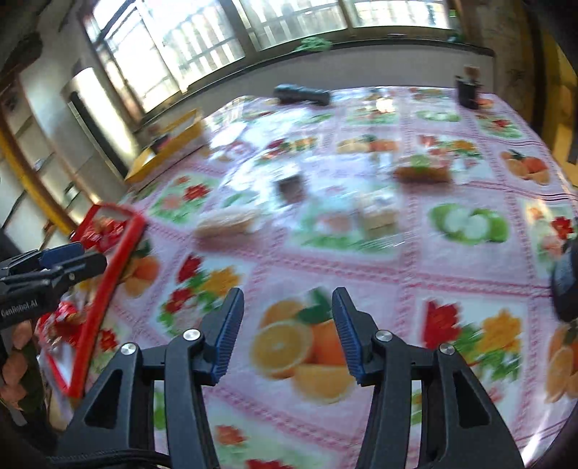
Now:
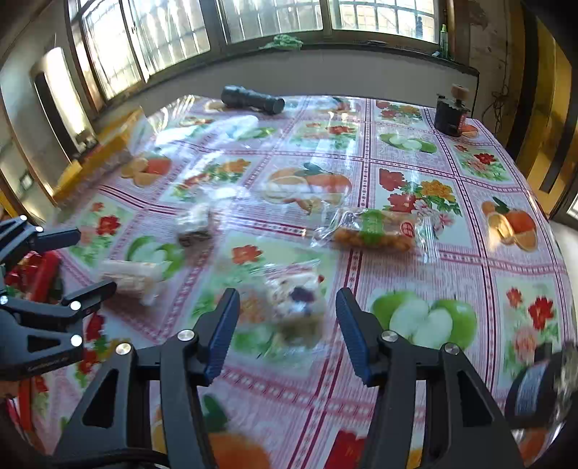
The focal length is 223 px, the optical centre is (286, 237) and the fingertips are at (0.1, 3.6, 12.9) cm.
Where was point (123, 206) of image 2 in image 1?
[210, 176]
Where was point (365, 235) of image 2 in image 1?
[415, 167]
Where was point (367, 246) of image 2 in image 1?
[418, 177]
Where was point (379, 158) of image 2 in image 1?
[416, 127]
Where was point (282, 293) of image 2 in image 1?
[369, 200]
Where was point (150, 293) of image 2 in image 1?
[256, 222]
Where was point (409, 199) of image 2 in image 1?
[442, 151]
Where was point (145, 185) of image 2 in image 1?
[226, 161]
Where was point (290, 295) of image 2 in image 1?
[374, 201]
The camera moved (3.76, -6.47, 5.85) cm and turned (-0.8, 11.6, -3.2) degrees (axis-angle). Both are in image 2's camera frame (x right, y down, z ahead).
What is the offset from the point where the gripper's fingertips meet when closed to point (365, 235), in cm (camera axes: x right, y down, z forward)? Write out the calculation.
Same point in image 1: (415, 167)
Lens distortion: too large to triangulate
Estimated depth ≈ 15.5 cm
Right of the camera ≈ 5.7 cm
Down from the camera ≈ -0.2 cm
From the fingertips = (right, down, depth) − fingertips = (5.7, -0.2, 15.5) − (0.1, 3.6, 12.9) = (5.6, -3.8, 2.6) cm
Is that point where the fingertips would close? no
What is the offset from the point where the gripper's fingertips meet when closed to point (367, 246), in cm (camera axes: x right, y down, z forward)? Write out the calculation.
Same point in image 1: (418, 177)
Lens distortion: too large to triangulate
Estimated depth ≈ 15.8 cm
Right of the camera ≈ 6.0 cm
Down from the camera ≈ 0.6 cm
From the fingertips = (right, down, depth) − fingertips = (6.0, 0.6, 15.8) − (0.1, 3.6, 12.9) = (5.9, -3.0, 2.9) cm
Is that point where the fingertips would close? no
